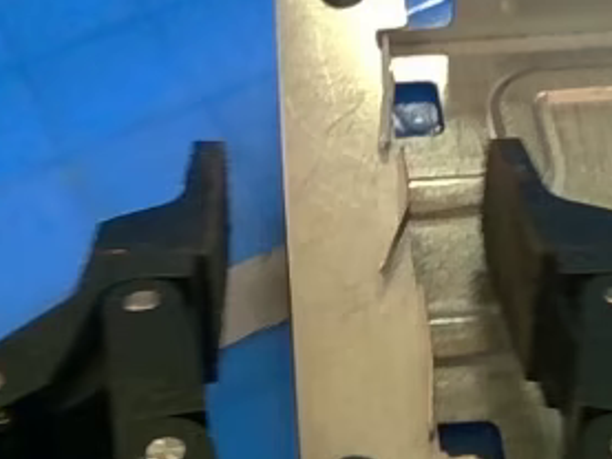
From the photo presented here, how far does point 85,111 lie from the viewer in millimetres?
256

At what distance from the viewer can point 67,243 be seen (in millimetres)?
229

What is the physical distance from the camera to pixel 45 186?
0.788ft

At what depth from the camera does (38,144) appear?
24.9 cm

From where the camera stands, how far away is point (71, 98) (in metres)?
0.258
